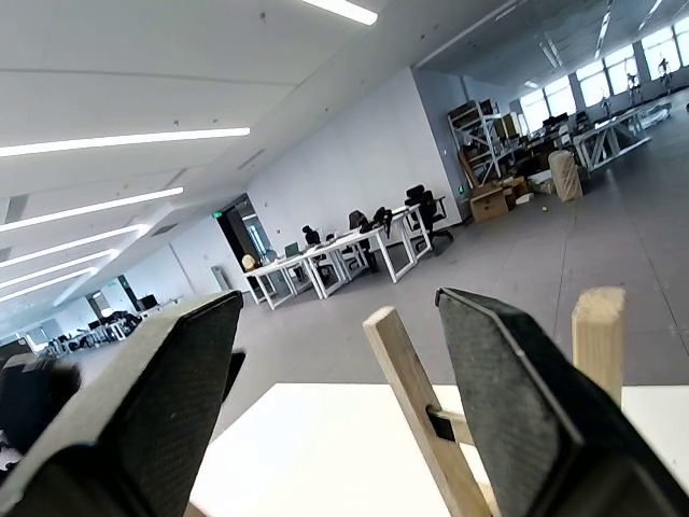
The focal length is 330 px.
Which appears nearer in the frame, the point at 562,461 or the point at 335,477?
the point at 562,461

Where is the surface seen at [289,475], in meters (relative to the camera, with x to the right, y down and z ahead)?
(-0.082, 0.308, 0.512)

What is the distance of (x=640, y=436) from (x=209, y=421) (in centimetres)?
8.3

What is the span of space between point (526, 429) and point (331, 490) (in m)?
0.475

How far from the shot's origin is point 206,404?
7.8 cm

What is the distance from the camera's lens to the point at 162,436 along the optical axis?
6.2cm

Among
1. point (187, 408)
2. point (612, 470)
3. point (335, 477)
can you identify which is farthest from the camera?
point (335, 477)

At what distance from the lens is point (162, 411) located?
6.2cm

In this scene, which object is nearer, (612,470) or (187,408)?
(612,470)

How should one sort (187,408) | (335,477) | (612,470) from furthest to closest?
(335,477), (187,408), (612,470)

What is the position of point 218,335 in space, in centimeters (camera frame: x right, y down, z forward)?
(-3.2, 1.5, 8.4)

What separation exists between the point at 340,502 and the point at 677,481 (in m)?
0.469

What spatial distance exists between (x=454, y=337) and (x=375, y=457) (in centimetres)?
45.3

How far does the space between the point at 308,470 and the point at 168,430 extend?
1.692 ft

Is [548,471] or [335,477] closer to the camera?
[548,471]

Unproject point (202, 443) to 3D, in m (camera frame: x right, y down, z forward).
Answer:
(-0.032, 0.039, 0.077)

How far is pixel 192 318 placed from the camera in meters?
0.072

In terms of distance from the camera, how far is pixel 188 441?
7.0cm

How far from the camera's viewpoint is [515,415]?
62 mm

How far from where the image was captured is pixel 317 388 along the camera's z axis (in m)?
0.736

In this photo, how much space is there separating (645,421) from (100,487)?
496 millimetres

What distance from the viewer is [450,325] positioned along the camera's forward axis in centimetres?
9.3

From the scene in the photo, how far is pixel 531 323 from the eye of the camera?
2.62 inches
